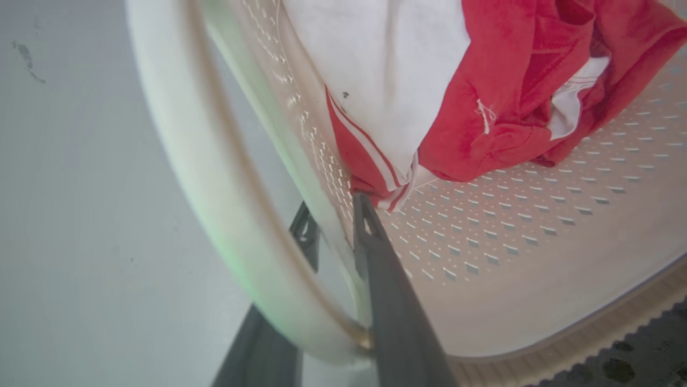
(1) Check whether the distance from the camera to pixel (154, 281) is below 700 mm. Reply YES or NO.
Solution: YES
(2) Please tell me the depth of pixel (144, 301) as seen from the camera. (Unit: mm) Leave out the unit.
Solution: 301
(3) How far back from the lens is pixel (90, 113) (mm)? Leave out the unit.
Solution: 252
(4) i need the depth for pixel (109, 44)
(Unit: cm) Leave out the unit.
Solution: 23.9
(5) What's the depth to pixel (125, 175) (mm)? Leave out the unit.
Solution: 269
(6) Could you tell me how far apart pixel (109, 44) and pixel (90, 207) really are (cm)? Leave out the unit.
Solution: 16.9
